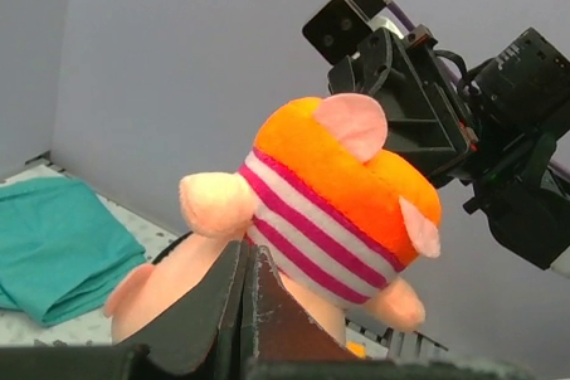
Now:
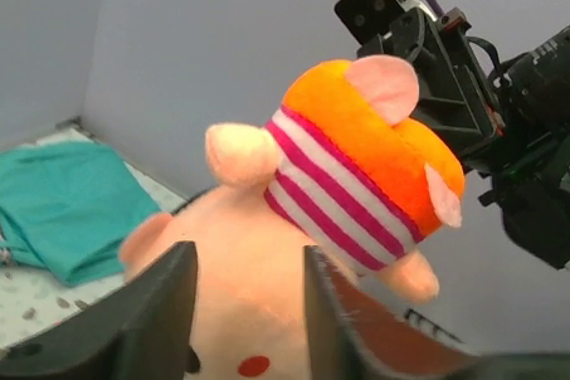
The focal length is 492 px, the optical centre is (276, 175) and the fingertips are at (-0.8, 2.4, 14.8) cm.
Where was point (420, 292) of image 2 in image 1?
[406, 320]
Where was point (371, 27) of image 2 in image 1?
[340, 47]
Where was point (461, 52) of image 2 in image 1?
[429, 67]
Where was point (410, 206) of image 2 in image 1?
[388, 241]
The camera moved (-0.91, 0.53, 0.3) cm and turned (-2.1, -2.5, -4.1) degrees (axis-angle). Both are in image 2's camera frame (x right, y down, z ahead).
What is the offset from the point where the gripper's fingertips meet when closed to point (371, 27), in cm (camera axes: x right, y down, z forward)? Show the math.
Match in image 1: (340, 47)
Lens distortion: too large to triangulate
Depth ≈ 35.9 cm
Right of the camera = (x - centre x) · depth / focal length = (371 - 276) · 35.9 / 492 = 6.9 cm
Down from the camera = (y - centre y) · depth / focal length = (27 - 175) · 35.9 / 492 = -10.8 cm
Offset = (right, down, depth) - fingertips = (6.9, -10.8, 35.9) - (-0.8, 2.4, 14.8) = (7.7, -13.2, 21.1) cm
Is that point where the fingertips would close? no
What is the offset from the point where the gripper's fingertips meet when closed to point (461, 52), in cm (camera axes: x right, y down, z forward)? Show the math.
Match in image 1: (429, 67)
Lens distortion: small
Corrected for the turn = (429, 67) rotated by (2.1, 2.5, 4.1) degrees = (462, 58)
Disparity in y = 58 - 52 = 6 px, too small to triangulate
Depth ≈ 31.0 cm
Right of the camera ≈ 11.8 cm
Down from the camera ≈ -7.8 cm
Offset = (right, down, depth) - fingertips = (11.8, -7.8, 31.0) - (-0.8, 2.4, 14.8) = (12.6, -10.2, 16.2) cm
Is that point where the fingertips would close? no
